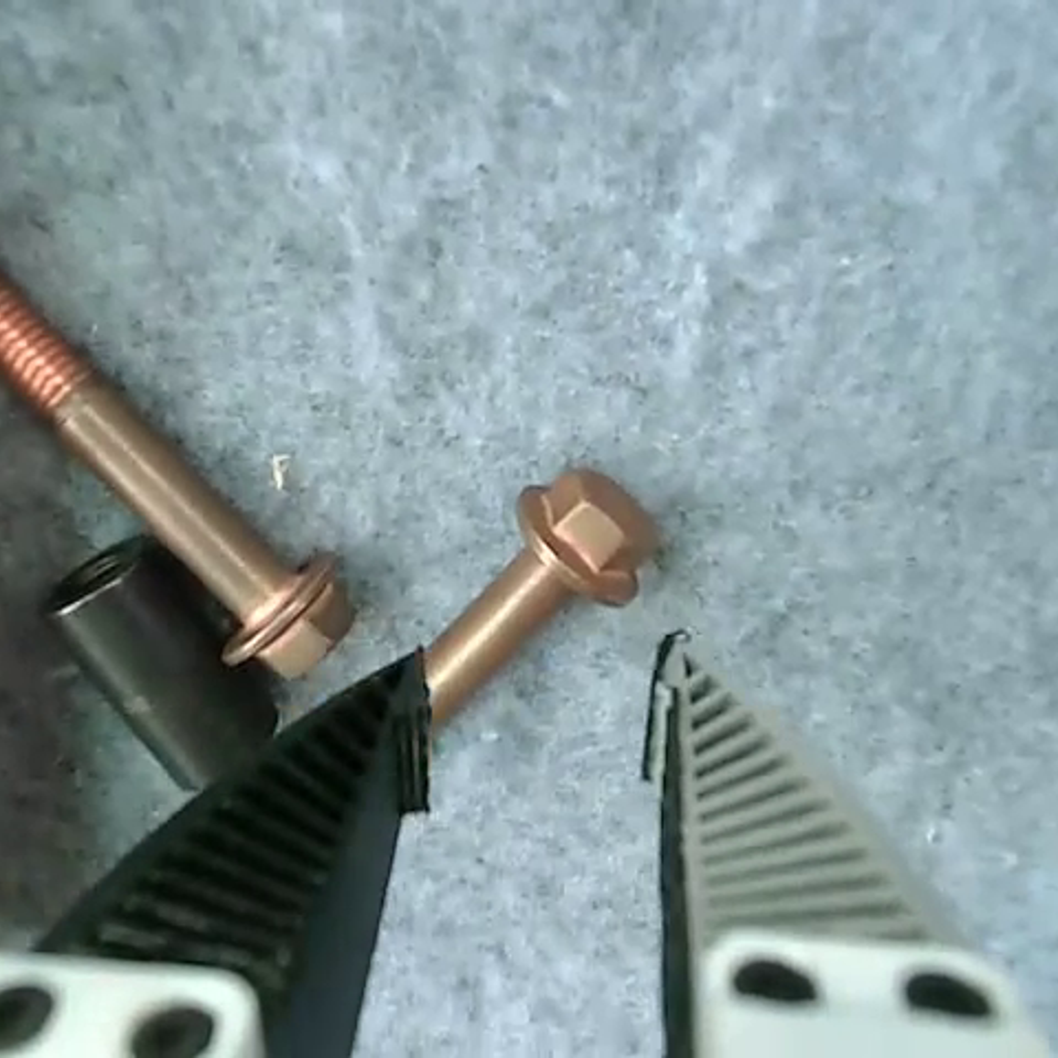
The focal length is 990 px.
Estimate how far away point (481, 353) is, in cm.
13.2
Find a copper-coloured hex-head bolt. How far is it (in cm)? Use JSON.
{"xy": [589, 534], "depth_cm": 13.1}
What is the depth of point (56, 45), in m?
0.117
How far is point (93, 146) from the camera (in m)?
0.122
